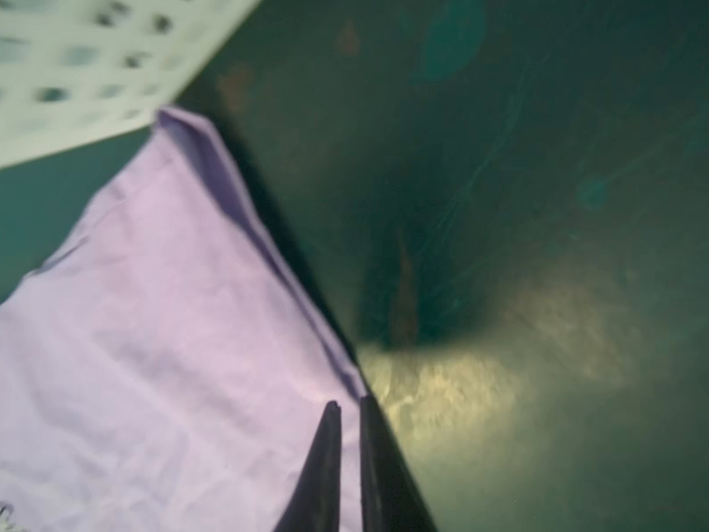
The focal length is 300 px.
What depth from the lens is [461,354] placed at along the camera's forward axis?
9.9cm

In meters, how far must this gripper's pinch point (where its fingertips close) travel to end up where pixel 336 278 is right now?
0.041

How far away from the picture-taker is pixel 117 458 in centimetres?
16.2

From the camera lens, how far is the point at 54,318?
144 mm

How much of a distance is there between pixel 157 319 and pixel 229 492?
8.5 centimetres

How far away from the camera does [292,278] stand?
106 millimetres

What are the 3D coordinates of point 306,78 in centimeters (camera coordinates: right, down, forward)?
(-1.4, -5.2, 8.5)

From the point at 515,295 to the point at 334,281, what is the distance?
0.056 meters

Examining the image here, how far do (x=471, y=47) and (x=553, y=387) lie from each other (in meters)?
0.094

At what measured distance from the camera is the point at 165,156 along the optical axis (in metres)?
0.104

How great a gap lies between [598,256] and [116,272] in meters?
0.173

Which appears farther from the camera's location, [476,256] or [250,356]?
[250,356]

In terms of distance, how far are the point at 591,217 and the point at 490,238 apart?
2.4 centimetres

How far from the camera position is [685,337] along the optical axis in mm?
82

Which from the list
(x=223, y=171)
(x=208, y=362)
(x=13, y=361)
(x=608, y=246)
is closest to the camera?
(x=608, y=246)

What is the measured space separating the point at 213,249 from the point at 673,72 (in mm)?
137

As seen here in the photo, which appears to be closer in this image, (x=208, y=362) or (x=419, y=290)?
(x=419, y=290)

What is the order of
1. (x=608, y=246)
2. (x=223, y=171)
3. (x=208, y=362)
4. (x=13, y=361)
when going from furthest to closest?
(x=13, y=361) > (x=208, y=362) > (x=223, y=171) > (x=608, y=246)

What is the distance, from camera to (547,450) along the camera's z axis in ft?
0.333

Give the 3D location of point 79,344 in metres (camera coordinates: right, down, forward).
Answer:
(-0.136, 0.036, 0.145)

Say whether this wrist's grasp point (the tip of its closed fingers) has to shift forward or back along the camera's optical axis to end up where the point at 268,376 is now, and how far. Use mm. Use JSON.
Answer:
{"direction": "forward", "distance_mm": 23}

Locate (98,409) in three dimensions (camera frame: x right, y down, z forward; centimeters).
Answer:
(-13.4, 6.9, 15.5)

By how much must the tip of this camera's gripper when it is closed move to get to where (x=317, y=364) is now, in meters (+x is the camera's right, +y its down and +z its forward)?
(-0.009, -0.010, 0.016)

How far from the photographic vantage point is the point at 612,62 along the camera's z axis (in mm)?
69

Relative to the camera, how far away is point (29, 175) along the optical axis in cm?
12.3

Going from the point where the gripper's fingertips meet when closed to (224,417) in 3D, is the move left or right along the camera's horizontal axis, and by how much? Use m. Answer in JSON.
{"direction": "left", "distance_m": 0.053}

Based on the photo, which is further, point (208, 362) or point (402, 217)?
point (208, 362)
